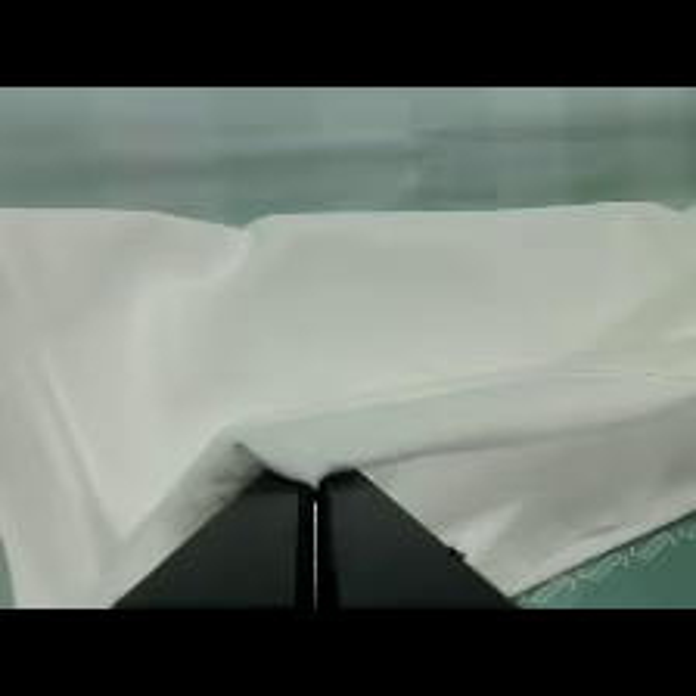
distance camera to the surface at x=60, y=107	21.9cm
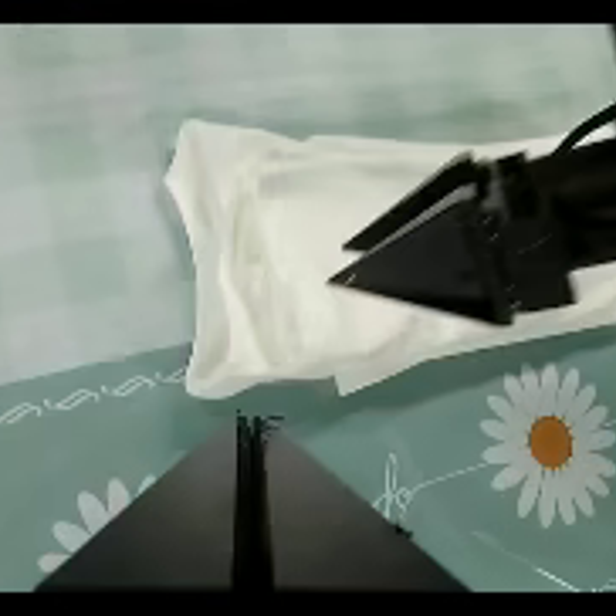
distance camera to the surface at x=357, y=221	57.3cm
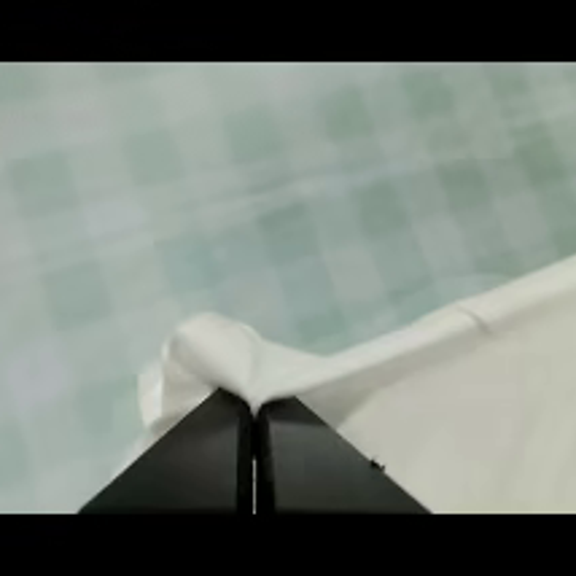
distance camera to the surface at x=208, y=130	46.4cm
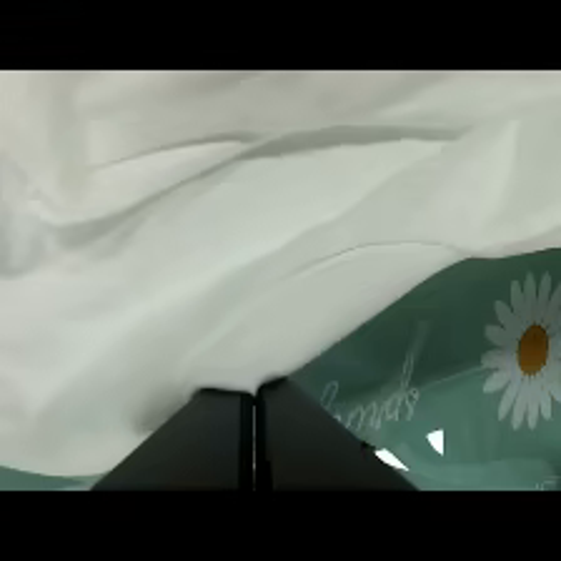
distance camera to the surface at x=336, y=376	37.1cm
